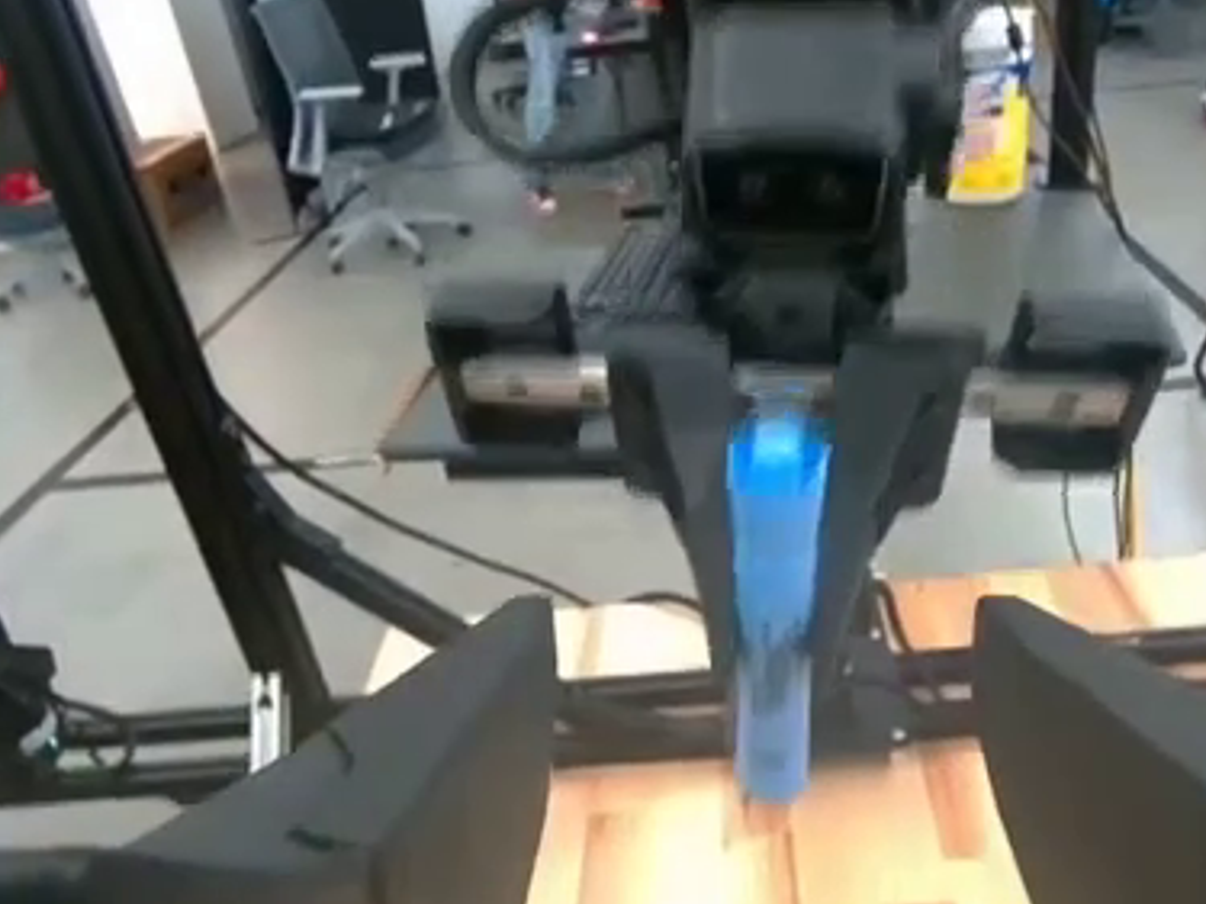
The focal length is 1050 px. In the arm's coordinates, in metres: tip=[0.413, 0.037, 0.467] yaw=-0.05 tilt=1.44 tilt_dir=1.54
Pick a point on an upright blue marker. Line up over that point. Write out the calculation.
Upright blue marker: at (770, 603)
Spot straight below the gripper: below the picture
Error right in the picture ≈ 0.002 m
Error up in the picture ≈ 0.080 m
Picture right, in the arm's axes = (cos(yaw), sin(yaw)) = (cos(-0.05), sin(-0.05)) = (0.999, -0.050)
Picture up, in the arm's axes = (-sin(yaw), cos(yaw)) = (0.050, 0.999)
Move = error right × picture right + error up × picture up = 0.002 × (0.999, -0.050) + 0.080 × (0.050, 0.999) = (0.006, 0.080) m
Goal = tip + move = (0.413, 0.037) + (0.006, 0.080) = (0.419, 0.117) m
Length of the move = √(0.006² + 0.080²) = 0.080 m
Lined up before the move (within 0.02 m)? 0.080 ≥ 0.02, so no
